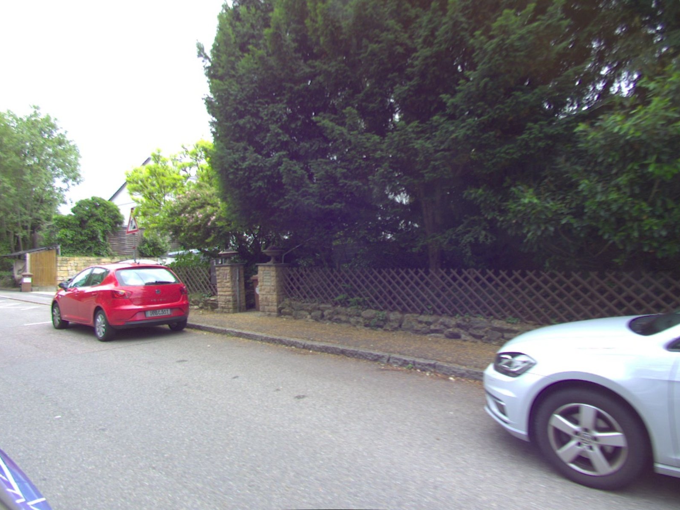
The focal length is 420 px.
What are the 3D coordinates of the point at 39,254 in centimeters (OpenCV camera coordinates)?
(-1545, -3, 2170)

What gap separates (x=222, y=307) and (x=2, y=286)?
20.3m

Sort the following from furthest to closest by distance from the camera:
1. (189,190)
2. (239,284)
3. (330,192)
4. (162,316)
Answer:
(189,190), (239,284), (162,316), (330,192)

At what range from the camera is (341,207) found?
7.39m

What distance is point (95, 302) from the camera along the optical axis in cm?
784

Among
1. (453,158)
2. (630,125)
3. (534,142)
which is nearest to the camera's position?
(630,125)

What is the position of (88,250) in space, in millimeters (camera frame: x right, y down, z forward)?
(-14187, -224, 23844)

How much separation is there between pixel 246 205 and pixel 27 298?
44.8 ft

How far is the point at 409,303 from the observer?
7.65 meters

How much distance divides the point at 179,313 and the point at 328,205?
3705mm

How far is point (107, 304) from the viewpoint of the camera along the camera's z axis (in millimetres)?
7658

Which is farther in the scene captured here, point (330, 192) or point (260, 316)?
point (260, 316)

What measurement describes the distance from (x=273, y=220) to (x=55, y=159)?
917 inches

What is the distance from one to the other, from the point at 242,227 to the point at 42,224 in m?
19.2

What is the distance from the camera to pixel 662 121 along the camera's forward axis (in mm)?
4440

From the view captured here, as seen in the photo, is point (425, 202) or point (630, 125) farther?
point (425, 202)

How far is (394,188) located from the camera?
22.4 feet

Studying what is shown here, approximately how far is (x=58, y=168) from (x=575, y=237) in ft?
95.6

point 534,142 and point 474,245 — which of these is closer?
point 534,142

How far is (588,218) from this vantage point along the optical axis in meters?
5.45

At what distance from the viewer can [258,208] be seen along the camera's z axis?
8727 millimetres

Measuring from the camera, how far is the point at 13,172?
24.2m

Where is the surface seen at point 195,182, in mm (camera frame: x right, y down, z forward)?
(-4422, -2147, 12995)
